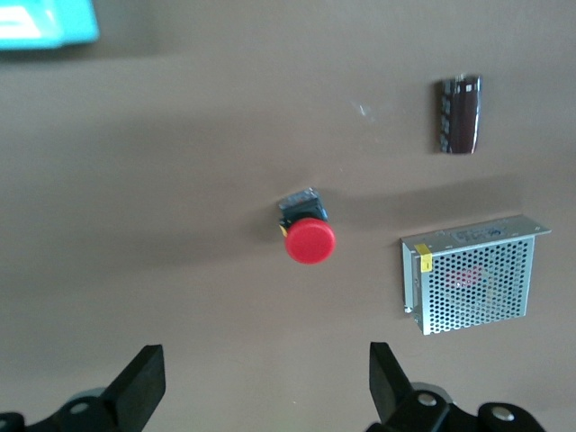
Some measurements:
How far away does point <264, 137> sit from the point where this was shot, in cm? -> about 30.4 cm
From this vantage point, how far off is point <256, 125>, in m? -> about 0.299 m
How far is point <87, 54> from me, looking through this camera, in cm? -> about 26.8 cm
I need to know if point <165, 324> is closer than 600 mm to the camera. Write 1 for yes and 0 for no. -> 1
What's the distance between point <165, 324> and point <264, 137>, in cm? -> about 22.9 cm
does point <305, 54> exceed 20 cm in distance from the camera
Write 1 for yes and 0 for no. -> 1
